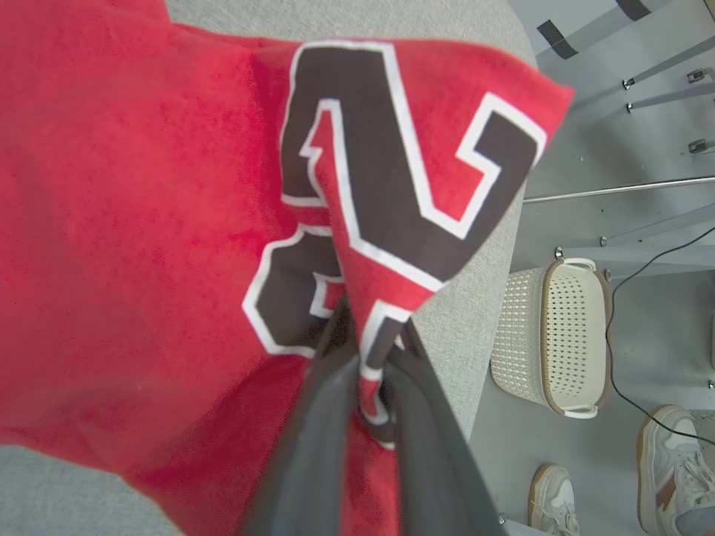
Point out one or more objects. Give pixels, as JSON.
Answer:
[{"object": "black numerals", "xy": [394, 171]}]

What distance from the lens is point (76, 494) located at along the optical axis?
5.86 inches

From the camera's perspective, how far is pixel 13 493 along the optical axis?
0.456 ft

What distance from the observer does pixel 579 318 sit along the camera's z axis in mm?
780

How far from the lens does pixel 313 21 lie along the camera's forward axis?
199mm
